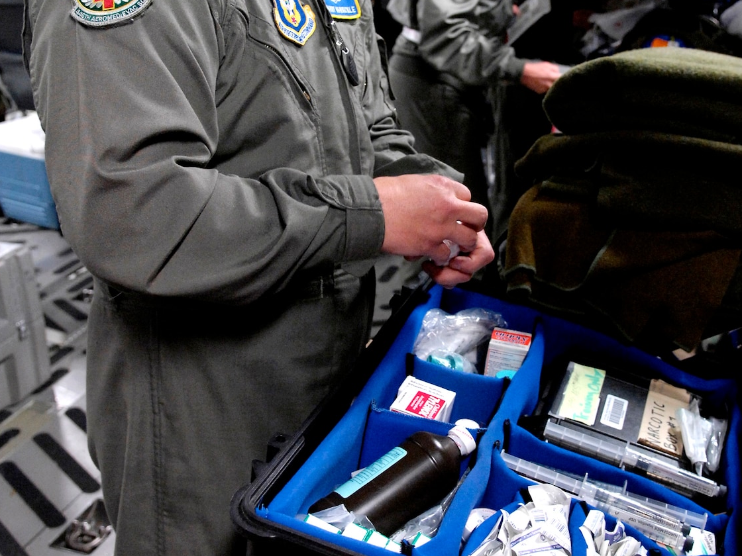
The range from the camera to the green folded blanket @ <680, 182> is 58 inches.
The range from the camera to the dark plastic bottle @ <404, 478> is 50 inches.
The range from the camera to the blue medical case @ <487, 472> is 52 inches.
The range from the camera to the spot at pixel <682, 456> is 55 inches.
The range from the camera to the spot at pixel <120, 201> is 45 inches.
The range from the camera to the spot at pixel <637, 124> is 58 inches.
